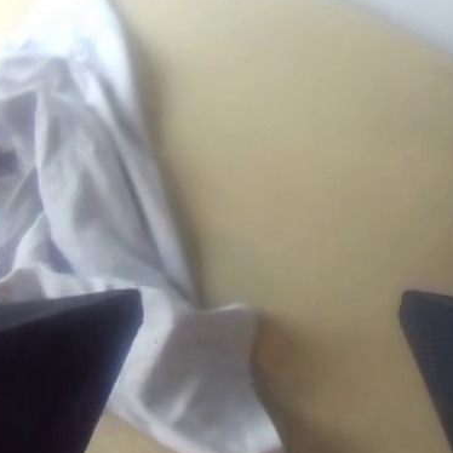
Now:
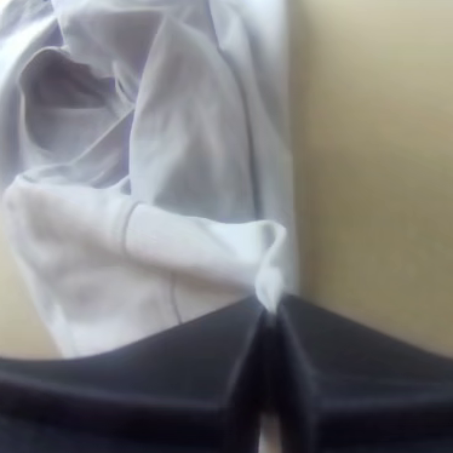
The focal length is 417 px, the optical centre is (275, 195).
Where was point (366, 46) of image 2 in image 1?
[199, 65]
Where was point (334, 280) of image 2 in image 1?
[213, 244]
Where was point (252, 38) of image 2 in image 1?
[107, 87]
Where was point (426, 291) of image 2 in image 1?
[287, 232]
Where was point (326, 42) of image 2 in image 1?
[167, 72]
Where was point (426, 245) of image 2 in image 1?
[278, 199]
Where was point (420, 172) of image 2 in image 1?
[260, 147]
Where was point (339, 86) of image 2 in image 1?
[184, 103]
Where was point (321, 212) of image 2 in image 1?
[190, 199]
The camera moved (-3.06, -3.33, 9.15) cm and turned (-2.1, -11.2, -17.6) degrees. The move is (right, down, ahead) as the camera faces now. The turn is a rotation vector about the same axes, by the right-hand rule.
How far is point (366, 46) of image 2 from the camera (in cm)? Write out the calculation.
Same point in image 1: (199, 65)
Lens distortion: too large to triangulate
Depth by eye ≈ 35.7 cm
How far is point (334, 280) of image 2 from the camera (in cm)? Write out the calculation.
Same point in image 1: (213, 244)
Lens distortion: small
Corrected for the turn = (213, 244) rotated by (2.1, 11.2, 17.6) degrees = (284, 220)
Shift in y = 220 - 280 = -60 px
Pixels from centre = 220 - 195 = 25 px
Depth = (focal length · move down - pixels from centre · move ahead) / shift = (417 · (-3.33) - 25 · 9.15) / (-60) = (-1388.61 - 228.75) / (-60) = -1617.36 / (-60) = 27.0 cm
